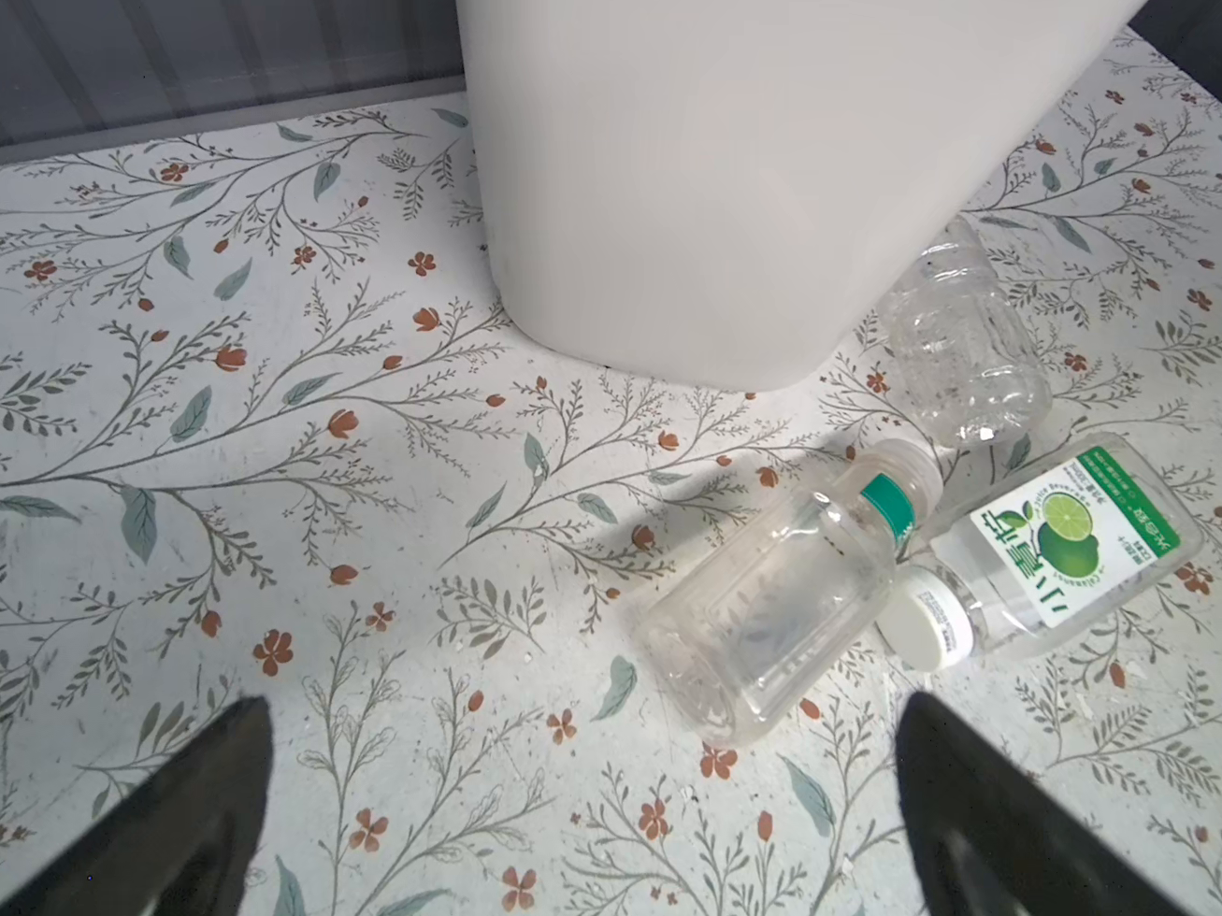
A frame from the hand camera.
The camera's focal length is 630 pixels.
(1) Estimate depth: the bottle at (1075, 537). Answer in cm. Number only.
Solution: 29.5
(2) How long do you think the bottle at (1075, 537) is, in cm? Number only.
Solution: 16.0
